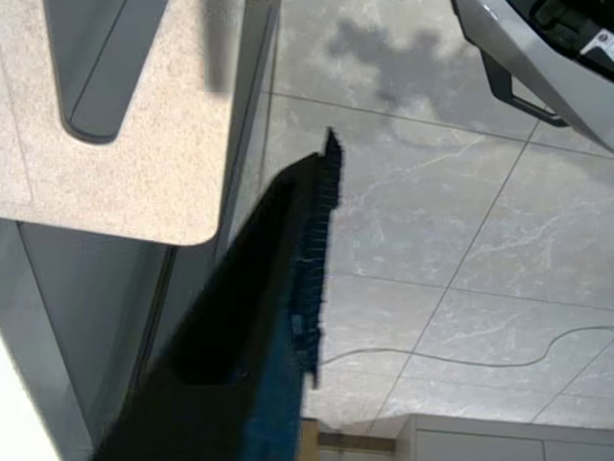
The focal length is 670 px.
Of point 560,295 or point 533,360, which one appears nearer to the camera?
point 560,295

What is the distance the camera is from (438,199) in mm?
1564

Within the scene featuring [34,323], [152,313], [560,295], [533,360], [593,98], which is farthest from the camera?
[533,360]

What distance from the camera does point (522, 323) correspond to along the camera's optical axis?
1.977 metres

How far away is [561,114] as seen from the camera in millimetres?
953

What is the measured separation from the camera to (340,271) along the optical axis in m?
1.854

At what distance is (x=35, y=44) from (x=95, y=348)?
1.246 feet

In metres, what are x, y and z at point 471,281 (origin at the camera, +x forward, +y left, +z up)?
(1.823, -0.465, -0.144)

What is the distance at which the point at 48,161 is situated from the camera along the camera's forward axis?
0.781ft

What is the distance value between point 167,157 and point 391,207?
4.617ft

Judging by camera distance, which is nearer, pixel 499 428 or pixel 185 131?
pixel 185 131

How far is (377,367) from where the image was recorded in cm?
232.5

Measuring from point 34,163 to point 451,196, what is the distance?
1382 millimetres

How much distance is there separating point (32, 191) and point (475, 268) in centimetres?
162.5

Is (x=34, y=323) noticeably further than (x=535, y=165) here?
No

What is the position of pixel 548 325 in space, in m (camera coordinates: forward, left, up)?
(1.971, -0.751, -0.299)

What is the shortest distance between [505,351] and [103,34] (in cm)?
195.4

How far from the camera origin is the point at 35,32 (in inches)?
7.62

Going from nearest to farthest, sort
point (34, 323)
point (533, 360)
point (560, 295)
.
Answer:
point (34, 323) < point (560, 295) < point (533, 360)

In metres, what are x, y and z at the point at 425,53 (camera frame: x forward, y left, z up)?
(1.224, -0.226, 0.335)

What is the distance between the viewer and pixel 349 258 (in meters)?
1.803

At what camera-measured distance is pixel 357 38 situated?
1.221 meters

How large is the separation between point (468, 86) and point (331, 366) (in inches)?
51.64
